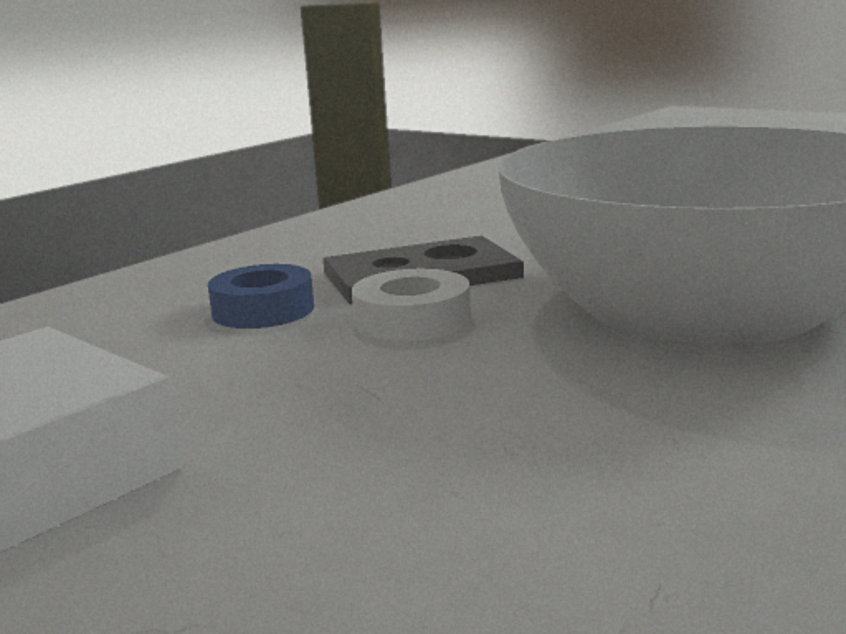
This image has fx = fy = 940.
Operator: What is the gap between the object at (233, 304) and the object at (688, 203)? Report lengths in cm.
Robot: 12 centimetres
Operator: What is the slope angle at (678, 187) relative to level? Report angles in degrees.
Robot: 61 deg
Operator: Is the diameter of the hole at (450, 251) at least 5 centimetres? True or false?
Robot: False
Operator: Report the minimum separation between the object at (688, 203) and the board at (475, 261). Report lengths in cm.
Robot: 3 centimetres
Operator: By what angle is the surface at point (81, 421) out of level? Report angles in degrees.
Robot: 90 deg
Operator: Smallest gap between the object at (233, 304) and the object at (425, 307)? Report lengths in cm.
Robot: 3 centimetres
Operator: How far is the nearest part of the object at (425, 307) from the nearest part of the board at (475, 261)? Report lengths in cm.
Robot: 1 centimetre
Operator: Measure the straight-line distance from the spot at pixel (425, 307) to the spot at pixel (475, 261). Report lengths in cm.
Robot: 10 centimetres
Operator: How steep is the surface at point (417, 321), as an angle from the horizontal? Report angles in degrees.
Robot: 90 deg
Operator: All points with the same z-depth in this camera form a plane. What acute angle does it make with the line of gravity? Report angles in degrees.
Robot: 20 deg
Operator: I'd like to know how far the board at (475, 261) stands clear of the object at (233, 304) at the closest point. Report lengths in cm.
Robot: 2 centimetres
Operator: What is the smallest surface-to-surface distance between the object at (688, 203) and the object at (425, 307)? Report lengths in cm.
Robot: 4 centimetres
